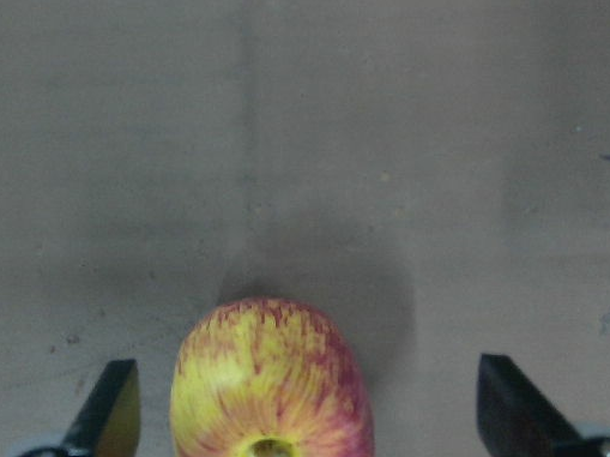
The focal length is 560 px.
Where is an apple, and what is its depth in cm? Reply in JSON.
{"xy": [267, 385], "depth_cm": 15.3}
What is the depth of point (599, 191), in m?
0.207
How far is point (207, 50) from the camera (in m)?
0.214
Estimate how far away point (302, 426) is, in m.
0.154
